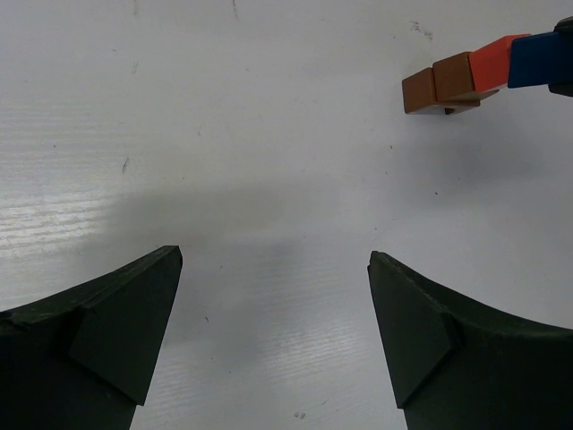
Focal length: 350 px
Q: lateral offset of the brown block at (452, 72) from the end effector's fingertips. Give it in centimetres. 13.1 centimeters right
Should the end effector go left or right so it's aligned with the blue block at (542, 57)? Right
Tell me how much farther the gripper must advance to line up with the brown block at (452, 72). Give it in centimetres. 17.4 centimeters
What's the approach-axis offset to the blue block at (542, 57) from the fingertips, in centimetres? 13.1 centimeters
